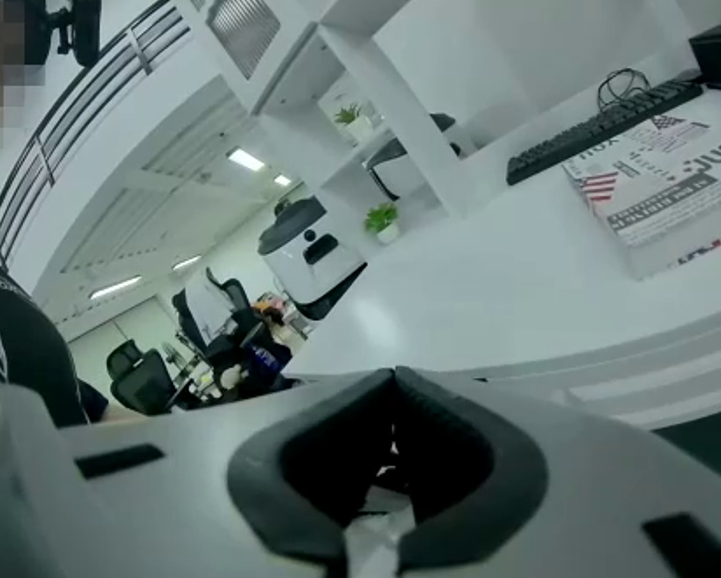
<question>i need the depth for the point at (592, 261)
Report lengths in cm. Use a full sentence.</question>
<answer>The point at (592, 261) has a depth from the camera of 18.8 cm.</answer>
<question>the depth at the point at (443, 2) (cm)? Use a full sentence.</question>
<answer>Measured from the camera, the point at (443, 2) is 66.8 cm away.</answer>
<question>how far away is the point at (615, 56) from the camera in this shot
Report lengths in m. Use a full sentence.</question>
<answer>In camera coordinates, the point at (615, 56) has a depth of 0.381 m.</answer>
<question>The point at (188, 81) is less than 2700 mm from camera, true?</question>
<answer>Yes</answer>
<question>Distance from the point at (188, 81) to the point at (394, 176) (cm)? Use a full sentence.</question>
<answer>The distance separating the point at (394, 176) and the point at (188, 81) is roughly 186.3 cm.</answer>
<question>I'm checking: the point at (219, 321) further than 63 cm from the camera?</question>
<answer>Yes</answer>
